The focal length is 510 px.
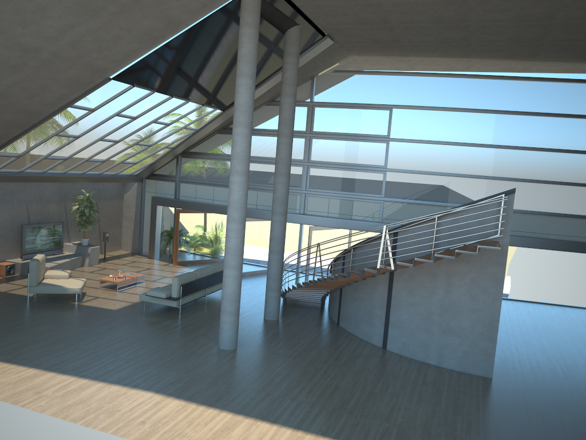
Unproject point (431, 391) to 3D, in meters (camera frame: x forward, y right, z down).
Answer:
(8.87, 2.42, 3.00)

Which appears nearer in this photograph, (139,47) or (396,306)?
(139,47)

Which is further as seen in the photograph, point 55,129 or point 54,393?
point 55,129

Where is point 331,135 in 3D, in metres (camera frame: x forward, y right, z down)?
(15.51, 1.16, -2.58)

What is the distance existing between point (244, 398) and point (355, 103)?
9.91 metres

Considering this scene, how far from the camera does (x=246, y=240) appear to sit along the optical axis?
16744mm

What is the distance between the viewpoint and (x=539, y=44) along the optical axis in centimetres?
1233

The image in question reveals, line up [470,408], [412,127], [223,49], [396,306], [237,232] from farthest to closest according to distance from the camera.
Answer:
[412,127] > [223,49] > [396,306] > [237,232] > [470,408]

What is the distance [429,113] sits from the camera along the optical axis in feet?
48.4

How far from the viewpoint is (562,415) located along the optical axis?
27.3 ft

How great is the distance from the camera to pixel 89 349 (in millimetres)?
9539

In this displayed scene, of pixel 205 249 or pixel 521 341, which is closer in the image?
pixel 521 341

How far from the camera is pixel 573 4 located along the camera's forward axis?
9.49m

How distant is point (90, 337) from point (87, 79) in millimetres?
5201

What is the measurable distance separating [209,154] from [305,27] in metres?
6.71

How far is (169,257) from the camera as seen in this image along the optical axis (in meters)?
19.1

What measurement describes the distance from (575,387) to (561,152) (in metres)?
7.17

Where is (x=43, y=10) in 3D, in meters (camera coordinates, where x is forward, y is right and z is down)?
(7.75, -3.80, -3.19)

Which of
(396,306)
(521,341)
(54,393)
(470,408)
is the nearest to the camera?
(54,393)

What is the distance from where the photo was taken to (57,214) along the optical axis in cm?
1654

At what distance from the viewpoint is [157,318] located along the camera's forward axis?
11729 mm

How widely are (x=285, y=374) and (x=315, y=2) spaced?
7.42m

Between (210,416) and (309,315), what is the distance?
5745 millimetres
